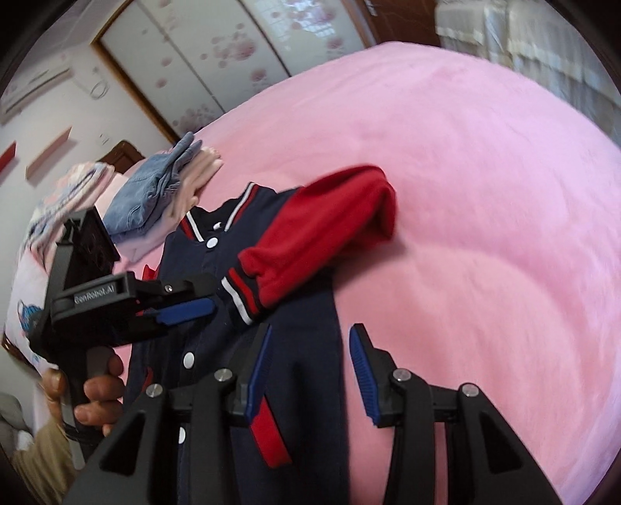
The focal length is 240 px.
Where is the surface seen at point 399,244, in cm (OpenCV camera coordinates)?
(6.9, -1.8, 17.7)

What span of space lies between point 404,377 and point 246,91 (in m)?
2.30

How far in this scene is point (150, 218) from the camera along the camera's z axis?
1.281ft

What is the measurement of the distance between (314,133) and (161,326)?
0.37 metres

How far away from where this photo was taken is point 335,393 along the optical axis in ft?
0.43

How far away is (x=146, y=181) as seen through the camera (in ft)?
1.55

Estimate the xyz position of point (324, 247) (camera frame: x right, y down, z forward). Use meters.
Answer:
(0.009, -0.014, 0.166)

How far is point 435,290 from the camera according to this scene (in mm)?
144

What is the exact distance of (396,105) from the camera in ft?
1.01

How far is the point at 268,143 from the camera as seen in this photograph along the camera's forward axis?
0.44m

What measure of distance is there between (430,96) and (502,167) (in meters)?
0.22

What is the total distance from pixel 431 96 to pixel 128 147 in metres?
2.08

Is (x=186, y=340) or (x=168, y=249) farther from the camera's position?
(x=168, y=249)

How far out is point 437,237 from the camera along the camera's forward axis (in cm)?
16.5

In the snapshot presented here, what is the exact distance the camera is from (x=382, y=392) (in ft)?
0.23

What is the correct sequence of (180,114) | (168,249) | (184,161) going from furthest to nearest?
1. (180,114)
2. (184,161)
3. (168,249)

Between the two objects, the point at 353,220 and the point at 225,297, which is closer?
the point at 353,220

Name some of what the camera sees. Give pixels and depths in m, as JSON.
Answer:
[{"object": "cuff", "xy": [241, 295], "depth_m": 0.199}]
